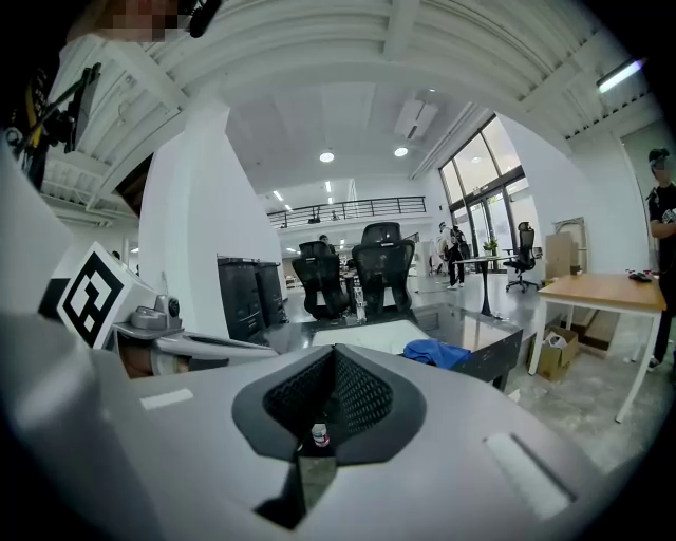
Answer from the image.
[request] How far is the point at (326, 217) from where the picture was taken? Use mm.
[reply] 6059 mm
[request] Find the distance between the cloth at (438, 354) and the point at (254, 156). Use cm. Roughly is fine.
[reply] 663 cm
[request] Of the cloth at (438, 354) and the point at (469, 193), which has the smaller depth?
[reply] the cloth at (438, 354)
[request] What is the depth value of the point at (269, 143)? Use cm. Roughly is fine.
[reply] 415 cm
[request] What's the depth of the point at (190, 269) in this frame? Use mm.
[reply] 661 mm
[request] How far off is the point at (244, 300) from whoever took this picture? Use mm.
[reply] 1303 mm
